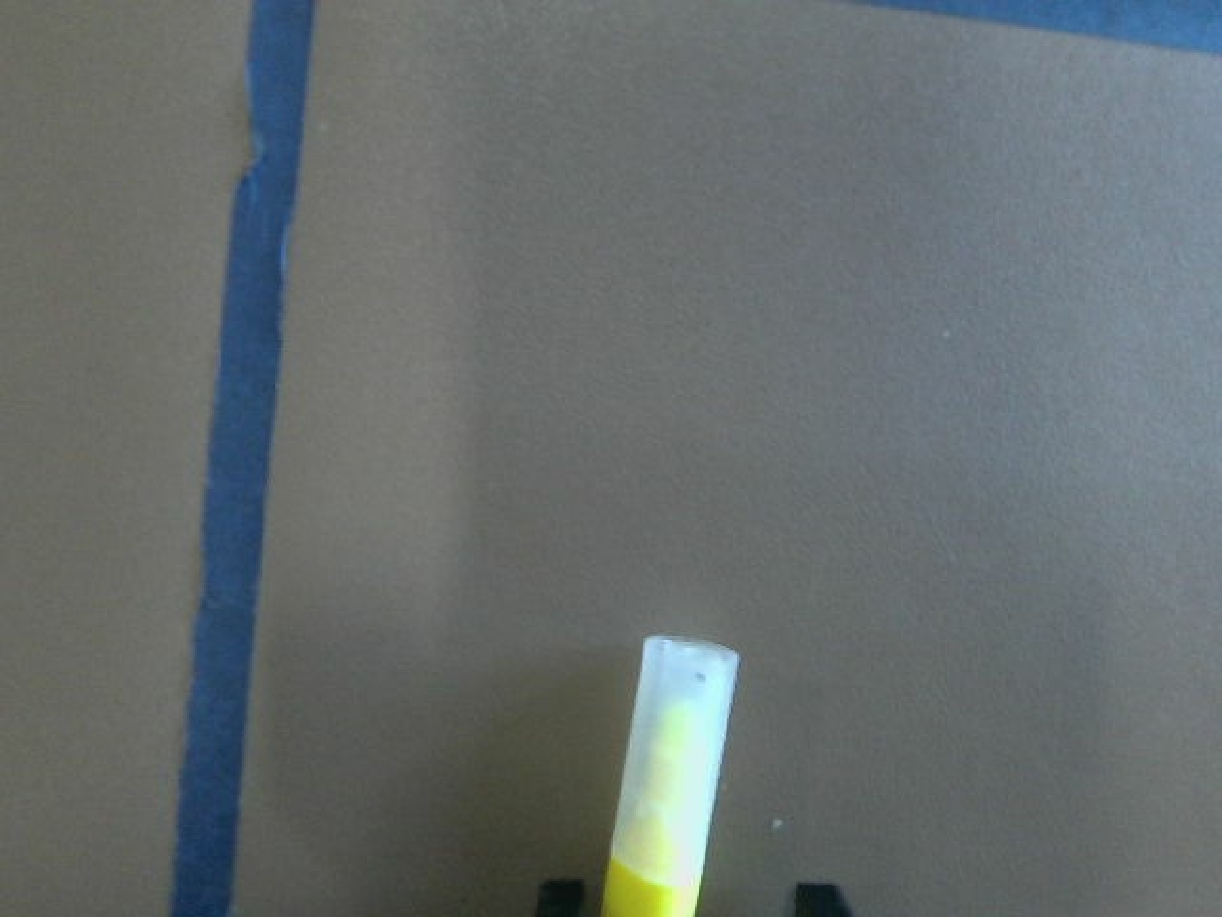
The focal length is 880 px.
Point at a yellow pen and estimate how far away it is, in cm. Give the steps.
Location: (684, 688)
Endpoints: (625, 773), (715, 788)
Span in the image = √((715 − 625)² + (788 − 773)²) = 91 px
Real span ≈ 1.5 cm
Distance = focal length × real span ÷ span in the image = 880 × 1.5 ÷ 91 = 14.5 cm
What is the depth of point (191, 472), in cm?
14.6
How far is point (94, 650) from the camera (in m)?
0.146
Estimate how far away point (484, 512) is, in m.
0.149
